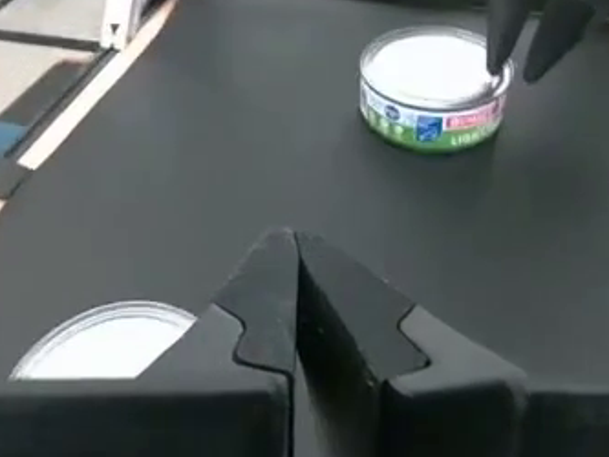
Q1. To tow the green-label tin at (430, 92) closer to the centre of the photo, which side of it should the rope be tied to, right or left?
A1. left

Q2. Would the centre of the photo get closer to the green-label tin at (430, 92) if the green-label tin at (430, 92) were nudged slightly leftward?
A2. yes

